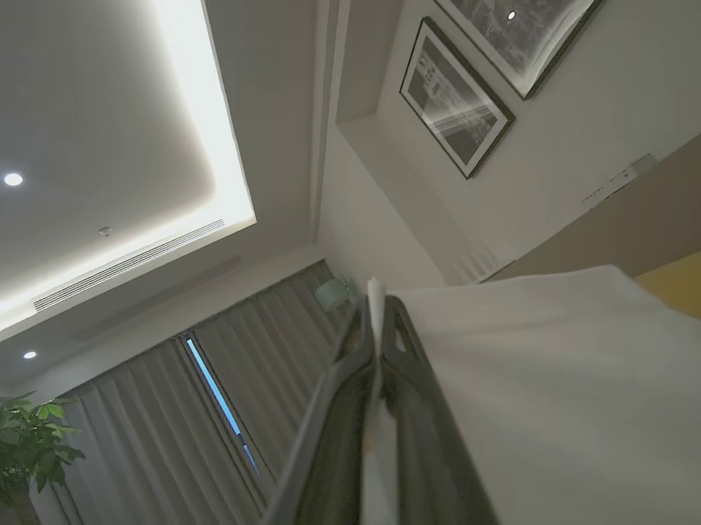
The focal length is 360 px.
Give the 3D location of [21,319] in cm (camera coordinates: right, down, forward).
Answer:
(-229.0, 40.0, 252.9)

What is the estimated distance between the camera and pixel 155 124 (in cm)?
202.4

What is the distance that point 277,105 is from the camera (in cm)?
214.5

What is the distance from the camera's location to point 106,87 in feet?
5.660

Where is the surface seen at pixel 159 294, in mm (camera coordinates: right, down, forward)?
(-1651, 278, 3177)

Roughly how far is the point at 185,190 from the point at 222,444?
2.142 metres

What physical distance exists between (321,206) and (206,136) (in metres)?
1.080

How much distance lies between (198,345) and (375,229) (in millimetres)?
2148

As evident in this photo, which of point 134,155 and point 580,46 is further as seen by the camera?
point 134,155

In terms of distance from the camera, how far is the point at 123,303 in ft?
9.872

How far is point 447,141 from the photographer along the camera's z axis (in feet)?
5.719

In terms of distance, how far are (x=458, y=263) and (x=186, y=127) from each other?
5.706 ft

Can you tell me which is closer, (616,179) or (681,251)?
(681,251)

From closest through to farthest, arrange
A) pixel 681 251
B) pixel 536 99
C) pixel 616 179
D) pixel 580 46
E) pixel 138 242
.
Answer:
pixel 681 251
pixel 616 179
pixel 580 46
pixel 536 99
pixel 138 242

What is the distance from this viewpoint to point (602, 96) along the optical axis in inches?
42.18

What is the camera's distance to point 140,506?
283.0 centimetres

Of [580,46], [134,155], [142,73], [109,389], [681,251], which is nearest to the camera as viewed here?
[681,251]

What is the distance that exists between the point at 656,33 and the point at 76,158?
2496 millimetres

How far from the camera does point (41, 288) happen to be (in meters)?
2.563

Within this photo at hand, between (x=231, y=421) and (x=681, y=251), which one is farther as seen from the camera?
(x=231, y=421)

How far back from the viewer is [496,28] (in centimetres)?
124.8

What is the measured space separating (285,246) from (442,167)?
2128 millimetres

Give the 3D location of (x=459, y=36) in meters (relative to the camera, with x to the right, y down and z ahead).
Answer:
(0.442, -0.917, 1.433)
